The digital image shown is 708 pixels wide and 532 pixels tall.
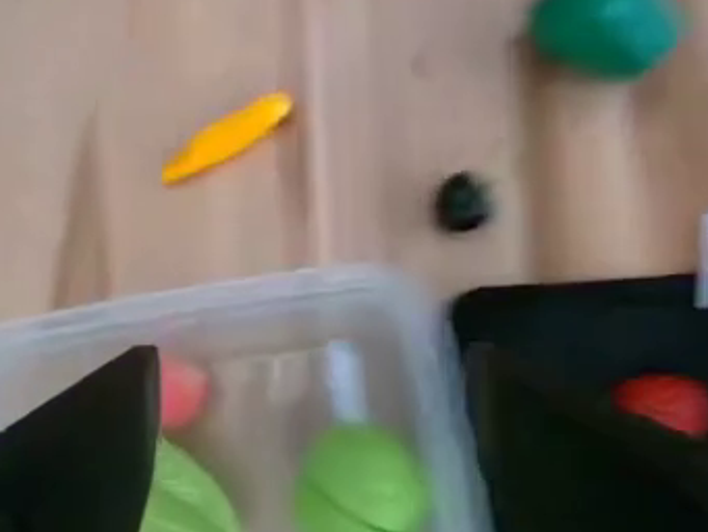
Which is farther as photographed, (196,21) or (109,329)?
(196,21)

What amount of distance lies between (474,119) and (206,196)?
0.121 meters

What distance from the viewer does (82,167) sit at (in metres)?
0.304

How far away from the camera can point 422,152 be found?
296 millimetres

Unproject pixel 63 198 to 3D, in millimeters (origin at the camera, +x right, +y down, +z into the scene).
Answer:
(-137, -32, 302)

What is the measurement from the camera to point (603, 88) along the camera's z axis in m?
0.296

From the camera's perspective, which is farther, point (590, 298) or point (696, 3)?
point (696, 3)

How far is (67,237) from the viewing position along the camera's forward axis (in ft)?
0.983

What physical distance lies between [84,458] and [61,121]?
0.918ft

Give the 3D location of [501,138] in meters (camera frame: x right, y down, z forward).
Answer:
(0.061, -0.054, 0.295)

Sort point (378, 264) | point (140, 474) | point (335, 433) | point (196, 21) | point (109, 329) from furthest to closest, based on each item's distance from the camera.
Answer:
point (196, 21)
point (378, 264)
point (335, 433)
point (109, 329)
point (140, 474)

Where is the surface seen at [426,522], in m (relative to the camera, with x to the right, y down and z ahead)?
(0.028, 0.101, 0.273)

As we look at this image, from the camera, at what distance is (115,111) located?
307 mm

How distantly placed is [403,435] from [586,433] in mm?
208

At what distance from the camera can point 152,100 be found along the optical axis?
307 mm

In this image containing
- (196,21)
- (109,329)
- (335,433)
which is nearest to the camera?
(109,329)

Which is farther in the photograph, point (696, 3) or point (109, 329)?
point (696, 3)

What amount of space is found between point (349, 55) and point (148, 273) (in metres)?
0.134

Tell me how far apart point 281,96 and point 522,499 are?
0.233 m

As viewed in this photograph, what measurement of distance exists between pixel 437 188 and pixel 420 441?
10.5cm

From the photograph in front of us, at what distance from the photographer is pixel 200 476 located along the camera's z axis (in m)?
0.254

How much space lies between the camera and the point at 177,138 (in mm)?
303

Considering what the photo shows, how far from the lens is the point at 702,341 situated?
0.889ft
